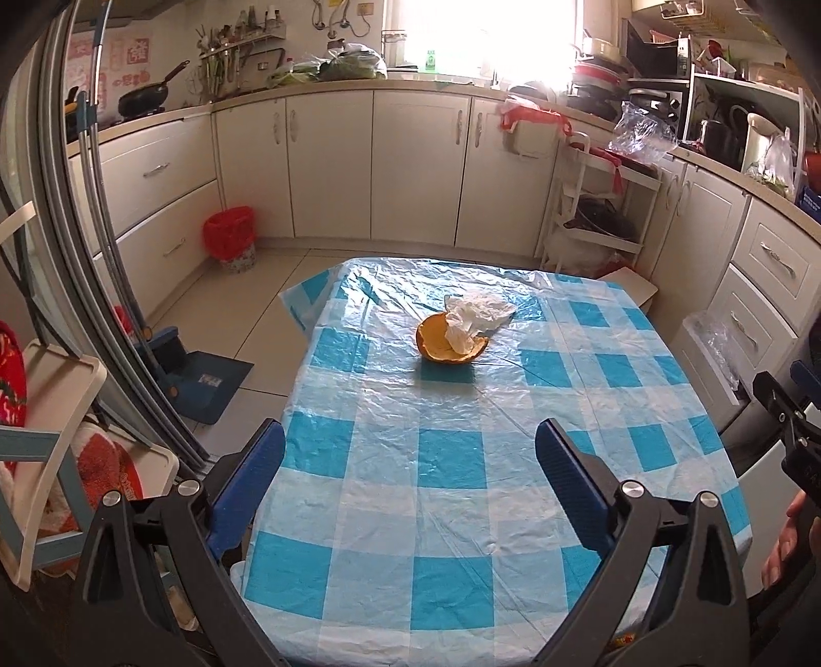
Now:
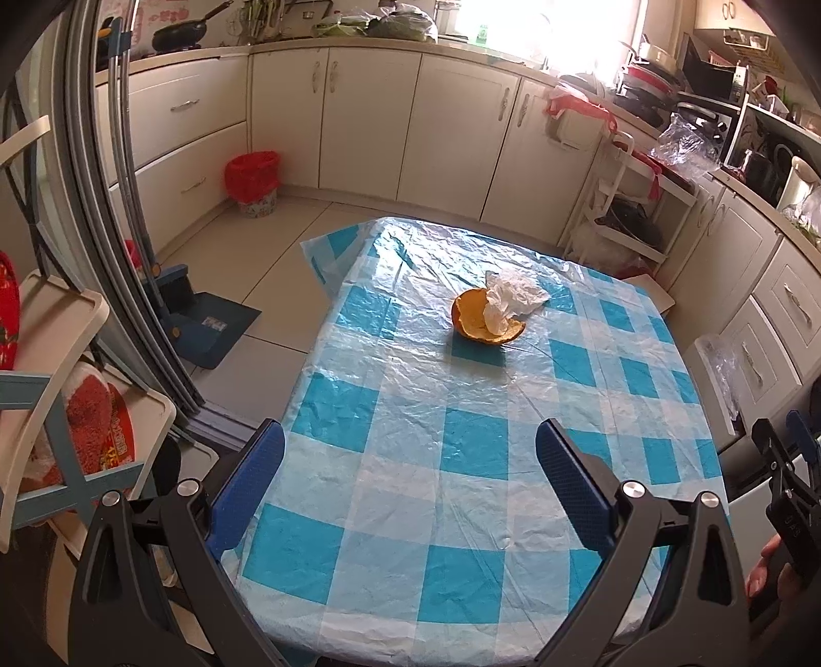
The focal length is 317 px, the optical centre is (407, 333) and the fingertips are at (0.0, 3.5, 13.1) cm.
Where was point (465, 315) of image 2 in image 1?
[429, 340]
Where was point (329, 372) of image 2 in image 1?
[307, 410]
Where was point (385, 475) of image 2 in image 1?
[366, 497]
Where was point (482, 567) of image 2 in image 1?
[469, 574]
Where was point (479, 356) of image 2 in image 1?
[448, 377]
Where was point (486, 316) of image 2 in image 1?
[449, 338]
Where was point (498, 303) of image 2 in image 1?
[459, 324]
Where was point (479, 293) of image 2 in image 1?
[439, 317]
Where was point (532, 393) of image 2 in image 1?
[505, 404]
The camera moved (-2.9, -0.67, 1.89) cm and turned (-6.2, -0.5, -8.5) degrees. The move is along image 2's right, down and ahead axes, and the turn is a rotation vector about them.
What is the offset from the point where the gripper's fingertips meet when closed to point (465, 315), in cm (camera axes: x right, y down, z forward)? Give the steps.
In image 1: (429, 340)
Lens distortion: small
Corrected for the turn = (429, 340) rotated by (6.2, 0.5, 8.5) degrees = (433, 309)
Disparity in x = 433 - 465 = -32 px
Pixels from centre = 433 - 407 = 26 px
Depth = (focal length * move right - pixels from centre * move ahead) / disparity = (317 * (-2.9) - 26 * 1.89) / (-32) = (-919.3 - 49.14) / (-32) = -968.44 / (-32) = 30.3 cm
Right of the camera = (x - centre x) * depth / focal length = (465 - 407) * 30.3 / 317 = 5.5 cm
Down from the camera = (y - centre y) * depth / focal length = (315 - 333) * 30.3 / 317 = -1.7 cm
Offset = (right, down, depth) - fingertips = (5.5, -1.7, 30.3) - (0.0, 3.5, 13.1) = (5.5, -5.2, 17.2) cm
Is that point where the fingertips would close? no
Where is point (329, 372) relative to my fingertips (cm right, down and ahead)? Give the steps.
In image 1: (307, 410)
Lens distortion: too large to triangulate
Depth ≈ 25.2 cm
Right of the camera ≈ -6.4 cm
Down from the camera ≈ 3.2 cm
Offset = (right, down, depth) - fingertips = (-6.4, 3.2, 25.2) - (0.0, 3.5, 13.1) = (-6.4, -0.3, 12.1) cm
Is that point where the fingertips would close? no
